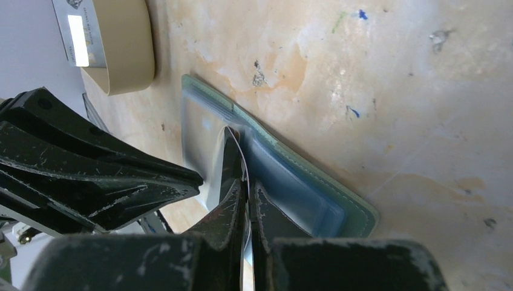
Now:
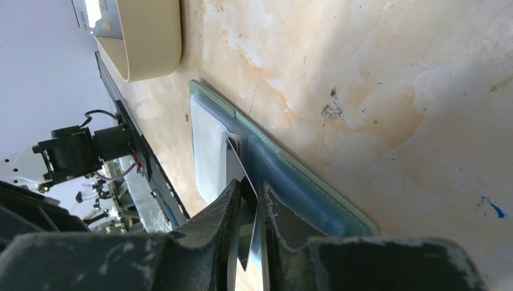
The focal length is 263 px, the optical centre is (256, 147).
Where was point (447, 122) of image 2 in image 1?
[318, 61]
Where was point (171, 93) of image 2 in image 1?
[149, 109]
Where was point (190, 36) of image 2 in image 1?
[161, 53]
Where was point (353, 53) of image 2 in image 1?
[263, 31]
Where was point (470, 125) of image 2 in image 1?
[329, 58]
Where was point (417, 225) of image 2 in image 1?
[321, 147]
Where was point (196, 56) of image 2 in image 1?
[166, 68]
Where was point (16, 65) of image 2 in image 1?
hidden
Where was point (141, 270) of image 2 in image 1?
on the gripper
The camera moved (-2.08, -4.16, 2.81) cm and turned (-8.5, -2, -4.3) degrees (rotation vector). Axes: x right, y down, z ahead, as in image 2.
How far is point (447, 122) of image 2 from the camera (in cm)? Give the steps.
In image 1: (318, 61)
Lens distortion: small
Corrected for the turn = (318, 61) rotated by (8.5, 2, 4.3) degrees = (340, 20)
Parallax in x = 340 - 447 = -107 px
Pixels from centre = 340 - 256 = 84 px
Depth = (focal length × move right - pixels from centre × move ahead) / parallax = (263 × (-2.08) - 84 × 2.81) / (-107) = (-547.04 - 236.04) / (-107) = -783.08 / (-107) = 7.3 cm
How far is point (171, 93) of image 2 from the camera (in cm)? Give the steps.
In image 1: (149, 109)
Lens distortion: small
Corrected for the turn = (149, 109) rotated by (8.5, 2, 4.3) degrees = (161, 61)
Parallax in y = 61 - 93 = -32 px
Pixels from centre = 61 - 147 = -86 px
Depth = (focal length × move down - pixels from centre × move ahead) / parallax = (263 × (-4.16) - (-86) × 2.81) / (-32) = (-1094.08 - (-241.66)) / (-32) = -852.42 / (-32) = 26.6 cm
